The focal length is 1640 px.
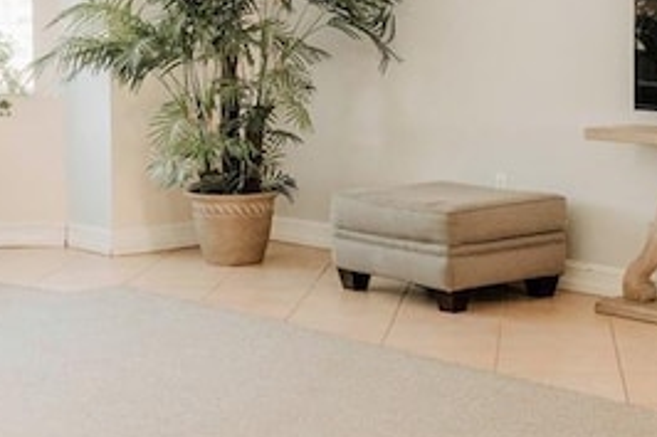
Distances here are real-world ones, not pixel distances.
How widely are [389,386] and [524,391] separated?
428 mm

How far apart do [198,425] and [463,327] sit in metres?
1.70

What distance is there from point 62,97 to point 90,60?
1.01 meters

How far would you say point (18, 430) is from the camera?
4715 millimetres

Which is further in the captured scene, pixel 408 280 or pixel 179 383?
pixel 408 280

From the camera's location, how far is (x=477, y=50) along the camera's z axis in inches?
284

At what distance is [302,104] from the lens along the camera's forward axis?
7636 millimetres

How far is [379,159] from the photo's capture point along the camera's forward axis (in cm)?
783

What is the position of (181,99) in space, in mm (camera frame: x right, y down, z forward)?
(-669, -541, 7508)

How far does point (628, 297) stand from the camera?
6381 mm

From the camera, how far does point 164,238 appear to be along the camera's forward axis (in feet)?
26.9

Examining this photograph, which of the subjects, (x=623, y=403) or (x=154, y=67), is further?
(x=154, y=67)

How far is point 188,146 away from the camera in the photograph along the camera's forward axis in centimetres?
739

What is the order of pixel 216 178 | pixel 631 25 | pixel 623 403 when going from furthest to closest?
pixel 216 178
pixel 631 25
pixel 623 403

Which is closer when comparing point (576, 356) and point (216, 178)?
point (576, 356)

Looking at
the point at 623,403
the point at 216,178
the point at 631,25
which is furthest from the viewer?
the point at 216,178

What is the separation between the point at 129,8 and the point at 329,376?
2649mm

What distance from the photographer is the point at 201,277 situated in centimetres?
736

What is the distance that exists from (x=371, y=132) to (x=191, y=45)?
1.00 m

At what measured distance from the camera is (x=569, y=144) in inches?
269

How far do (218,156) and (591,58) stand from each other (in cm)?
189

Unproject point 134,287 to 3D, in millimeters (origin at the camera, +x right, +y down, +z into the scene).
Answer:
(-828, 293, 7116)

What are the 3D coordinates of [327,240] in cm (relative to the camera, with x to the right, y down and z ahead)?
(0, 11, 815)
